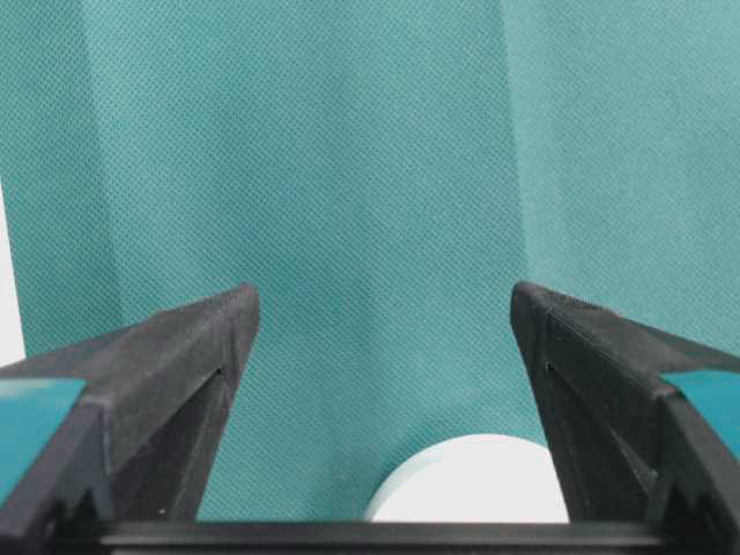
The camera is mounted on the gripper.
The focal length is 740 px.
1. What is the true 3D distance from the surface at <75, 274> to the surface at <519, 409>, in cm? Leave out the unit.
13.1
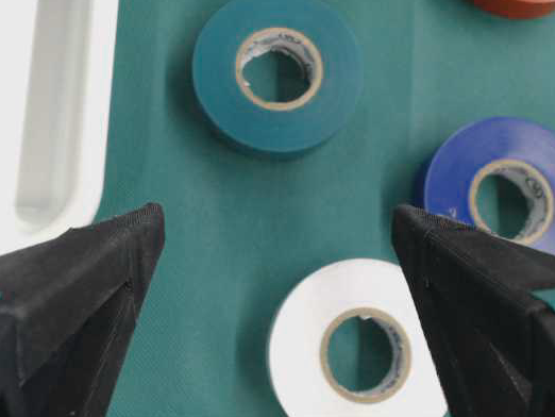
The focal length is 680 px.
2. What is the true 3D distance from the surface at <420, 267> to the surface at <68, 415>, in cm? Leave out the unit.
8.1
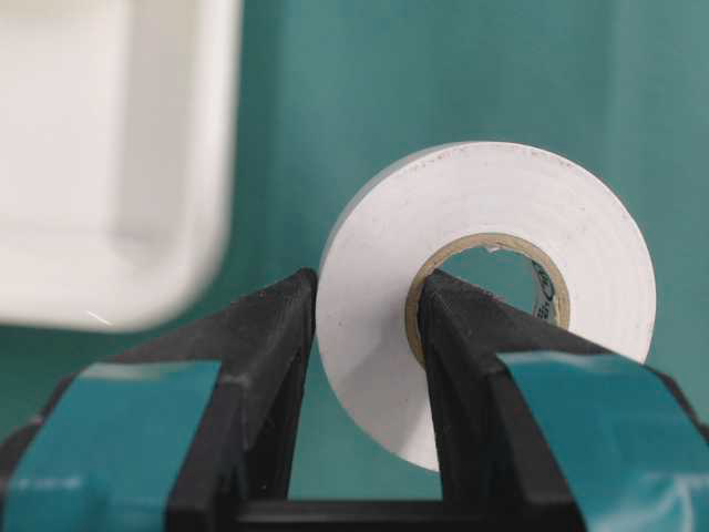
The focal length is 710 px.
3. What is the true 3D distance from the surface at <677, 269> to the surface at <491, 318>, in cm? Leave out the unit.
16.5
